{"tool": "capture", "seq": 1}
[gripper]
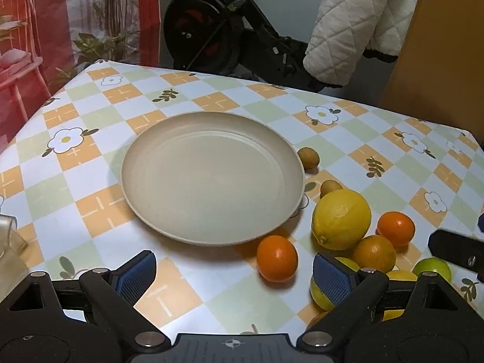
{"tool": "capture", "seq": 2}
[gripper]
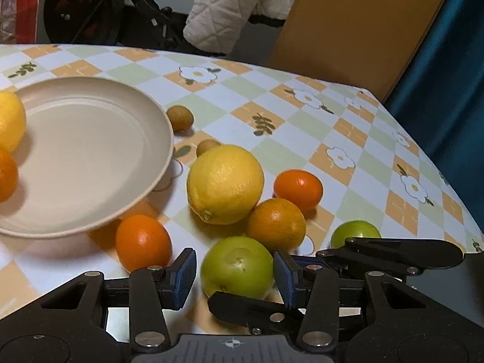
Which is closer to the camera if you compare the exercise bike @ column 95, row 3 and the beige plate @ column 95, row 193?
The beige plate.
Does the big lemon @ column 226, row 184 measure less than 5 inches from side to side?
Yes.
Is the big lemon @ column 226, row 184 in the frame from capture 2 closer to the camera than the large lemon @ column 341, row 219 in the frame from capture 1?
Yes.
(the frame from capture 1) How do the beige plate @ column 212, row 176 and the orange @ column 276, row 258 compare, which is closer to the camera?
The orange.
